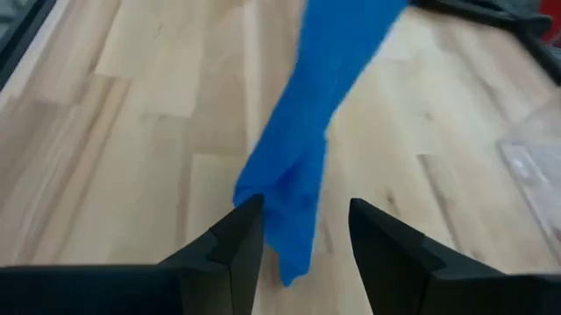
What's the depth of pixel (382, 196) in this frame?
Approx. 253 mm
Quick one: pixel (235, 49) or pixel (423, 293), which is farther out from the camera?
Pixel (235, 49)
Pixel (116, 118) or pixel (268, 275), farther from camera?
Pixel (116, 118)
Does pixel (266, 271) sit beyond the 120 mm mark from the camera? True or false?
True
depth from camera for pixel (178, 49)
Approx. 283 mm
